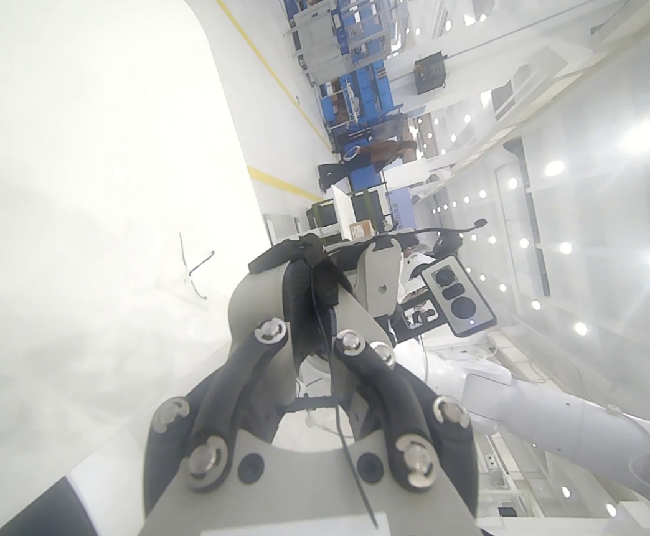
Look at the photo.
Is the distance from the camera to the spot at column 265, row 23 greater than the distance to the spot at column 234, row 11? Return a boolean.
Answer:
True
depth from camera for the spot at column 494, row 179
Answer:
577 cm.
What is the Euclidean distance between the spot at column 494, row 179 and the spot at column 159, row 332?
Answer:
681 cm.
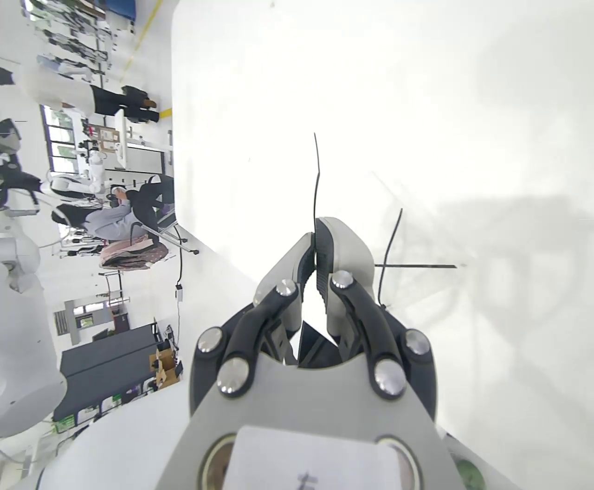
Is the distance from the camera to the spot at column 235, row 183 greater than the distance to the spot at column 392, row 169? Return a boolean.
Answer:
True
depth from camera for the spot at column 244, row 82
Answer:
34 cm.
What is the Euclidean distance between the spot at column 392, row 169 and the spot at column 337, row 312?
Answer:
14 cm.
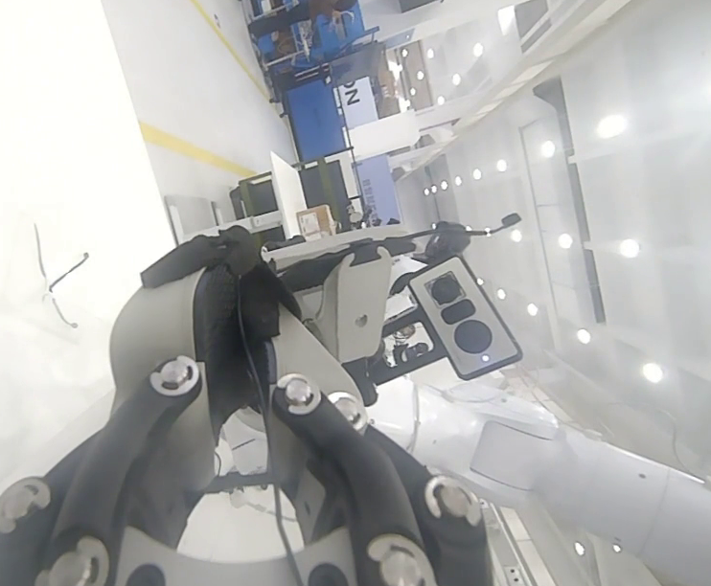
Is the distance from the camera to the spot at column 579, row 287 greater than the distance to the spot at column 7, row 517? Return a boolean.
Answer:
True
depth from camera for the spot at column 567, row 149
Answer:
574 cm.
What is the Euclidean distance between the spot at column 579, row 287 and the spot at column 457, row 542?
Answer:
630 cm.
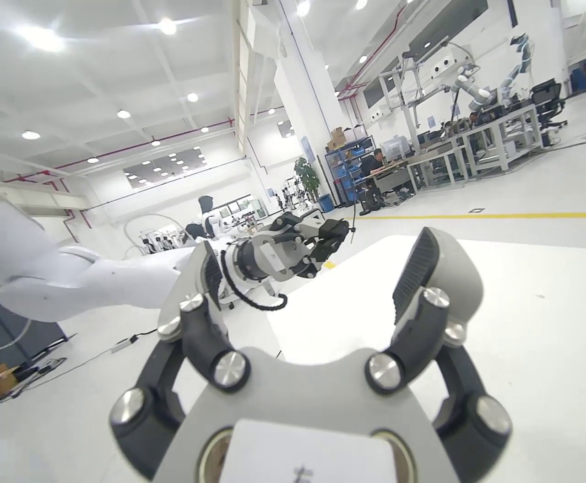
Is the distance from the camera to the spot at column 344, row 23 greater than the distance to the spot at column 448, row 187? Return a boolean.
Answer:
True
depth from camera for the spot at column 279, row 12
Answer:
373 cm.
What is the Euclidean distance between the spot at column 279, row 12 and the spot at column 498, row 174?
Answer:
460 cm.
